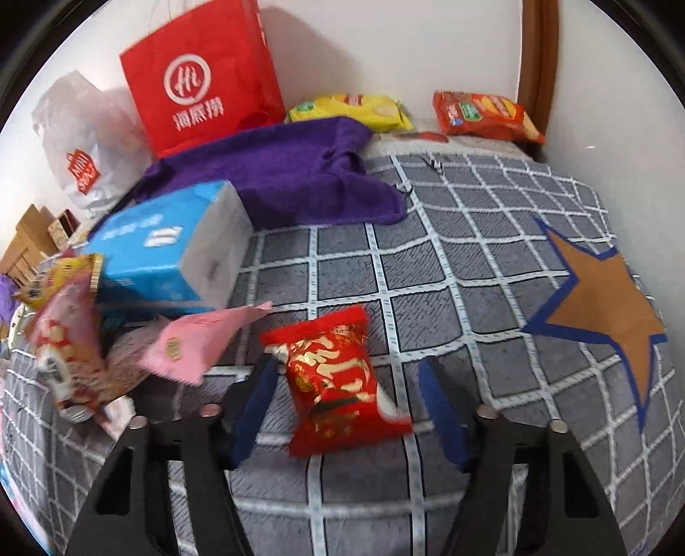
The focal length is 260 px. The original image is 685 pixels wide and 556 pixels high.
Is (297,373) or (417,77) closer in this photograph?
(297,373)

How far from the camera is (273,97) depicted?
317mm

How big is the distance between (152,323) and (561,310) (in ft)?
0.884

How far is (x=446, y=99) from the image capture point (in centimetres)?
32.7

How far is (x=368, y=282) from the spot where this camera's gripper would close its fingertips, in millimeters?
54

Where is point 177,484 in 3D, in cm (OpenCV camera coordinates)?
(-8.7, 10.0, 8.6)

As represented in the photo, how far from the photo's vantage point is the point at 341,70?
0.333 metres

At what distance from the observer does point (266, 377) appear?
0.096 metres

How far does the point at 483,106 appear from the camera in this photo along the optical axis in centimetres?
31.1

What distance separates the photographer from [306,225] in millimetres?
205

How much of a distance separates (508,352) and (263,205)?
0.194 meters

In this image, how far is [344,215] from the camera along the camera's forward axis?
198 millimetres

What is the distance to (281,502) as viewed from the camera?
0.085 m

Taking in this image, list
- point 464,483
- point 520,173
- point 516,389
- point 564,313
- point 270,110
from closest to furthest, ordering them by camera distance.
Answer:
point 464,483 < point 516,389 < point 564,313 < point 520,173 < point 270,110

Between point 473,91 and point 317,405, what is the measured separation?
0.544m

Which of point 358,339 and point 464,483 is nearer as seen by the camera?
point 464,483

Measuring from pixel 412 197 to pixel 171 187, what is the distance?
0.339 metres

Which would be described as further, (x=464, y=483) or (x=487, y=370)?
(x=487, y=370)

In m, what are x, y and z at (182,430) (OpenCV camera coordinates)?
(-0.051, 0.043, 0.061)

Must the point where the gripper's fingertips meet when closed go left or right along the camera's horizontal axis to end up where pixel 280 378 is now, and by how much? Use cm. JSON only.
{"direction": "left", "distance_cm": 3.6}

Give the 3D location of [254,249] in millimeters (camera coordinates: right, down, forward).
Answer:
(-71, -31, 193)

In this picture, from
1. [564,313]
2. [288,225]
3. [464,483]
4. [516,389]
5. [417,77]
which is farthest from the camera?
[417,77]

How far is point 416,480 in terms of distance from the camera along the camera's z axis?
8.8 centimetres

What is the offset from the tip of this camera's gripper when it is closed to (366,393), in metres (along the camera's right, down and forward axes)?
(0.007, 0.005, -0.027)

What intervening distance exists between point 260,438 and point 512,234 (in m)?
0.220

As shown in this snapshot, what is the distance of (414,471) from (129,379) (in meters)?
0.157

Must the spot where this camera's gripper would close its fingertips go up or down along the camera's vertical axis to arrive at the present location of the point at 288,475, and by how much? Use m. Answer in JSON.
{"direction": "down", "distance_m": 0.046}
